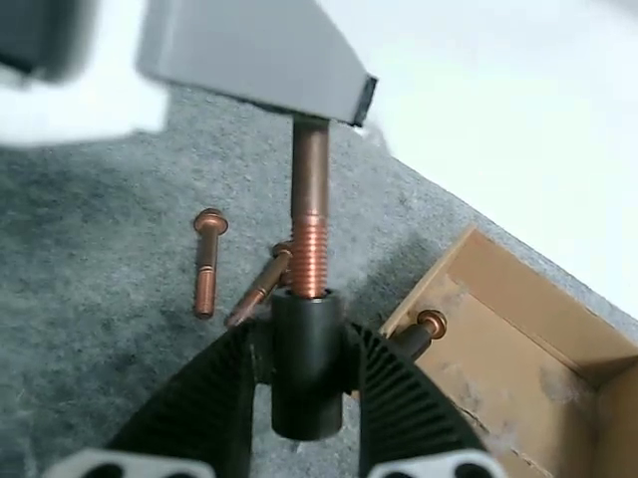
Let me know whether pixel (57,159) is farther from the camera than 130 mm. Return a boolean. -> true
Give me the range from the camera to pixel (277,388). -> around 114 mm
Is it the case that pixel (187,407) lies farther from the camera than pixel (545,442)? Return a boolean. -> false
Ranking pixel (542,289) and pixel (158,347) by distance from the camera, which comes out farther? -> pixel (542,289)
Could you estimate how far pixel (479,184) is from the camera? -> around 482 mm
Estimate, in the real 3D scene, the distance from pixel (158,347) to pixel (545,442). -> around 237 mm
